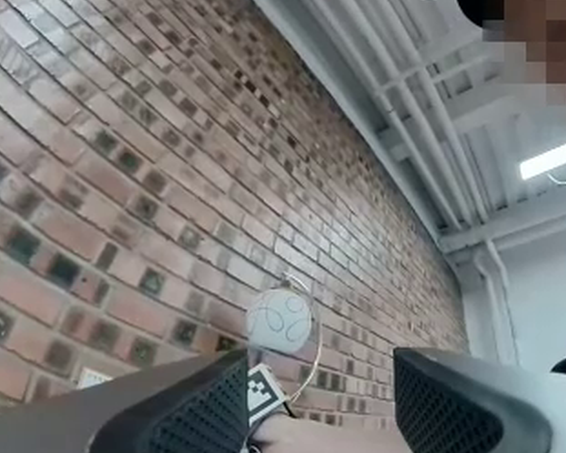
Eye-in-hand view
I'd like the distance from the camera to the surface at (293, 317).
Answer:
19.9 inches.
Tell me the distance from the camera to the surface at (337, 373).
Answer:
31.4 inches.
Less than 80 inches from the camera: is that where the surface at (292, 248) is?
Answer:
Yes.
